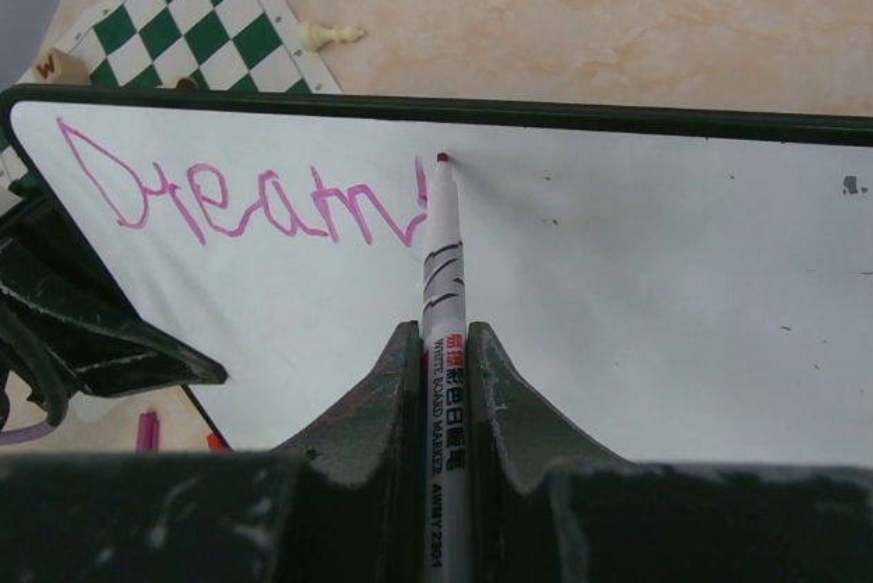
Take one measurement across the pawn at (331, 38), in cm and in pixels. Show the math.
Physical size ≈ 4.2 cm
Edges: (300, 35), (352, 41)
Size in pixels = √((352 − 300)² + (41 − 35)²) = 52 px
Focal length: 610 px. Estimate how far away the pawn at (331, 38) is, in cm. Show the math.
Distance = focal length × physical size ÷ size in pixels = 610 × 4.2 ÷ 52 = 49.3 cm
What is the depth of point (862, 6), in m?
0.351
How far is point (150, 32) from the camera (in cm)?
52.4
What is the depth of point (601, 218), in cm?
17.0
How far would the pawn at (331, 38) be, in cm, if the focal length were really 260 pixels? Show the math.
Distance = focal length × physical size ÷ size in pixels = 260 × 4.2 ÷ 52 = 21.0 cm
